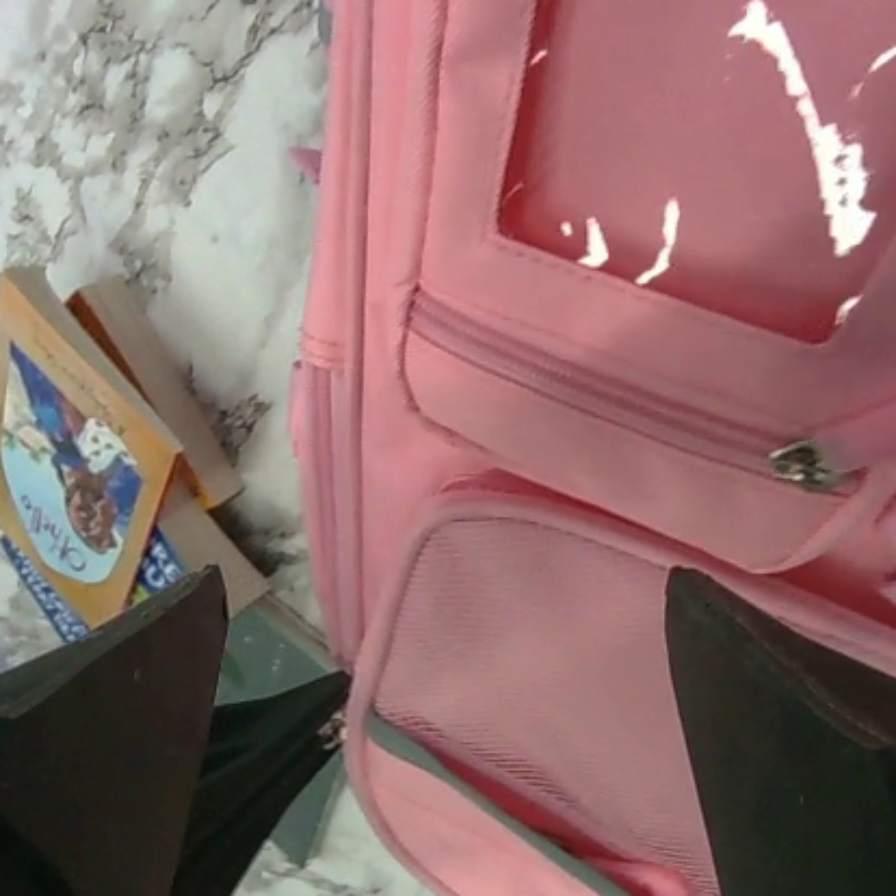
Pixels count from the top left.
Question: The bag near (736, 265) closer than 5 in to the fingertips?
Answer: yes

Question: how far from the green book near (275, 652) are the gripper tips right now
Use inches. Answer in a sentence.
Answer: The distance from the fingertips to the green book near (275, 652) is 14.4 in.

Question: How far ahead of the fingertips is the orange book near (83, 453), measured along the gripper's pointing direction in inches? Answer in a sentence.
Answer: The fingertips would draw level with the orange book near (83, 453) after a forward move of 8.3 in.

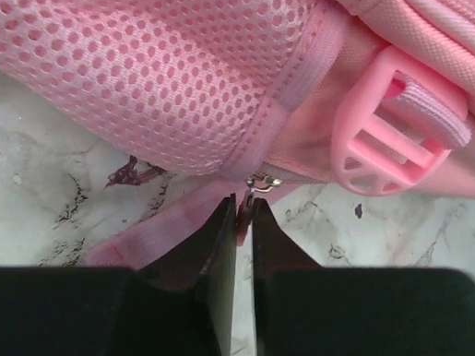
Question: The pink plastic strap buckle closer than 1 in to the fingertips?
Answer: no

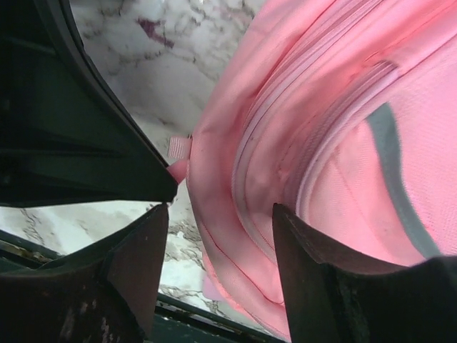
Question: The bag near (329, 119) closer than 5.5 in to the fingertips?
Answer: yes

